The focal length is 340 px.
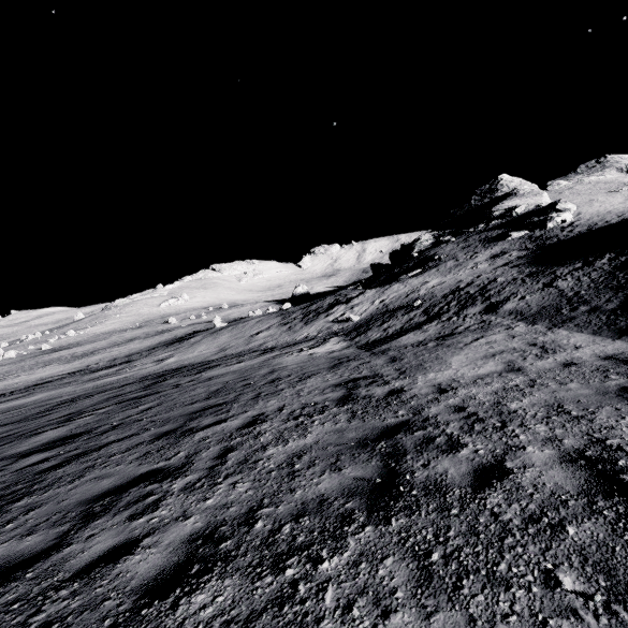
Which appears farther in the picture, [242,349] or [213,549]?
[242,349]

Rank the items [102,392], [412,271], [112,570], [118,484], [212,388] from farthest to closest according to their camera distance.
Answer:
[412,271], [102,392], [212,388], [118,484], [112,570]

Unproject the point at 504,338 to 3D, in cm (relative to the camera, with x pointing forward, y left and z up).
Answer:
(1141, -634, -83)

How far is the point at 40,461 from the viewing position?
25.9 feet

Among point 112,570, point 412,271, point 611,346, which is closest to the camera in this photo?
point 112,570

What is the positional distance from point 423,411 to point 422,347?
22.6ft

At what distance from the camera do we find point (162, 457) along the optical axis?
20.8 ft

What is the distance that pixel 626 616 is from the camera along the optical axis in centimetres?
199

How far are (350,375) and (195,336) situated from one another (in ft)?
106

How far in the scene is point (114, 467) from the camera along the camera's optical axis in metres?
6.35

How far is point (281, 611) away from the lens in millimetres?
2515

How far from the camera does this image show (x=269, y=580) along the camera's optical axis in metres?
2.85

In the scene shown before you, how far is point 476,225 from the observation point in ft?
169

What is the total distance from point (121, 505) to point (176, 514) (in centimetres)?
114

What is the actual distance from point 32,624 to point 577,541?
14.5 feet

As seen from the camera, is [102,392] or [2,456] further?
[102,392]

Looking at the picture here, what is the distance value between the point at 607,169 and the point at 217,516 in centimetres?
8164

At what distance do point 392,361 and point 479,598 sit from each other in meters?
9.33

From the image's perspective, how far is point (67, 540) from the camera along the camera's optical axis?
13.7 ft

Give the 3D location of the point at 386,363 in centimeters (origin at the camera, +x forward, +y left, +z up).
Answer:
(1135, -242, -164)

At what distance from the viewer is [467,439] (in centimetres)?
472

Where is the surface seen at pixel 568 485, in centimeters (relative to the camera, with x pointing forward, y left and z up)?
(328, -243, -164)

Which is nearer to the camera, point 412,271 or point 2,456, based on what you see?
point 2,456
